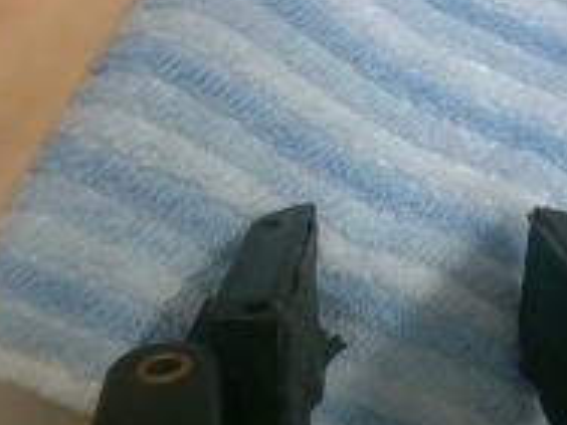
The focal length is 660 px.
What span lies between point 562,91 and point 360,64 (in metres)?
0.043

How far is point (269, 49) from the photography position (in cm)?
12.2

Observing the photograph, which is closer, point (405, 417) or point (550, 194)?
point (405, 417)

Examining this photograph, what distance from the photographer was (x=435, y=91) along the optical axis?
127mm

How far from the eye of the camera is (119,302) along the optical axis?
10.1cm

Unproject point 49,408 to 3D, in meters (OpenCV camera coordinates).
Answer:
(-0.032, 0.027, 0.094)

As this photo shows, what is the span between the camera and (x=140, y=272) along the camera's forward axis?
0.103m

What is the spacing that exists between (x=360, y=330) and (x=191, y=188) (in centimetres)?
3.6

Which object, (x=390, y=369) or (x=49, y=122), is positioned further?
(x=49, y=122)

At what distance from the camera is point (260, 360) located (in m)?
0.073

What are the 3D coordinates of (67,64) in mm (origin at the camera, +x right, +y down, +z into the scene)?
(-39, -27, 128)

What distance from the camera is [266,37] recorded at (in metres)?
0.123

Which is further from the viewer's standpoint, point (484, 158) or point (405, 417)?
point (484, 158)

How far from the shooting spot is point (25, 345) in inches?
3.79

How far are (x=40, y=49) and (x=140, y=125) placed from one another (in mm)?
32

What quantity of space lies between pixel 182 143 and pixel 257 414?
0.053m

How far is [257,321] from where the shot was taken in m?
0.073

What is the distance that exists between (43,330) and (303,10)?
73mm

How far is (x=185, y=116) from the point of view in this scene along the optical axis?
0.372 feet

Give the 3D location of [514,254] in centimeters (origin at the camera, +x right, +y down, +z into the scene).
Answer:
(4.0, 0.7, 11.0)

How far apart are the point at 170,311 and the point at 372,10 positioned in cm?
7.2
